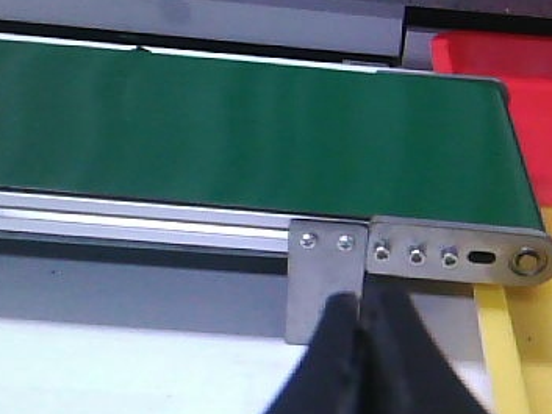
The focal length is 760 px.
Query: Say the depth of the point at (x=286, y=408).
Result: ~85 mm.
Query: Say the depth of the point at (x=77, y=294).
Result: ~393 mm.
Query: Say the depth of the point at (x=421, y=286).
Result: ~380 mm.
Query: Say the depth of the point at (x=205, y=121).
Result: ~391 mm.
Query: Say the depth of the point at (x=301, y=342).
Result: ~361 mm.
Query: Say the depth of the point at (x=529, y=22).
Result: ~583 mm.
